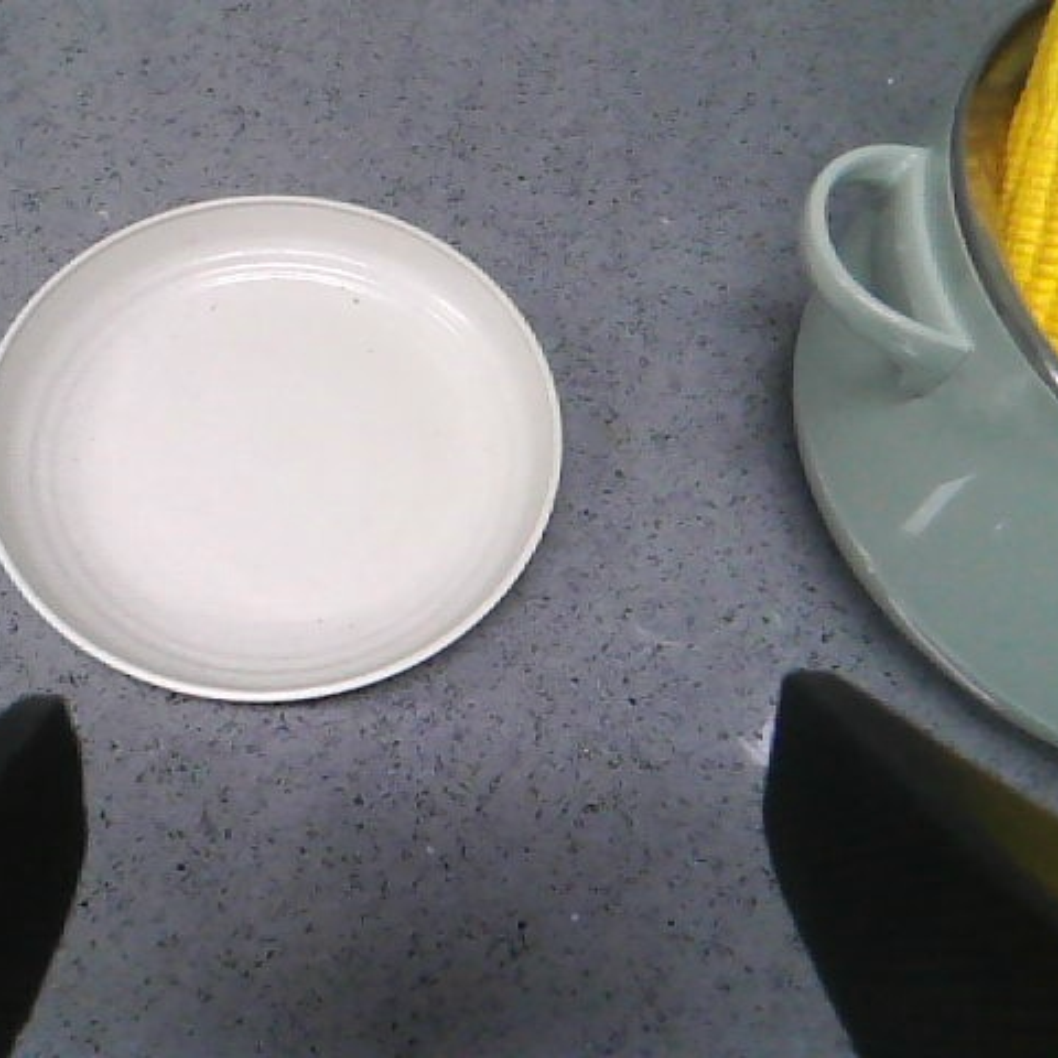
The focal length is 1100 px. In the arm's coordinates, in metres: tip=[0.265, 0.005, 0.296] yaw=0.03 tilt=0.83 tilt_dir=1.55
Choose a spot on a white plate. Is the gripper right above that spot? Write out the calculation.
White plate: pixel (267, 430)
Going straight down, the gripper lands at: (367, 921)
Offset right in the image ≈ -0.039 m
Offset up in the image ≈ 0.162 m
Image right, in the arm's axes = (cos(yaw), sin(yaw)) = (cos(0.03), sin(0.03)) = (1.000, 0.030)
Image up, in the arm's axes = (-sin(yaw), cos(yaw)) = (-0.030, 1.000)
Move = offset right × image right + offset up × image up = -0.039 × (1.000, 0.030) + 0.162 × (-0.030, 1.000) = (-0.044, 0.161) m
Target = tip + move = (0.265, 0.005) + (-0.044, 0.161) = (0.221, 0.166) m
Distance to move = √((-0.044)² + 0.161²) = 0.167 m
Lined up (within 0.02 m)? 0.167 ≥ 0.02, so no
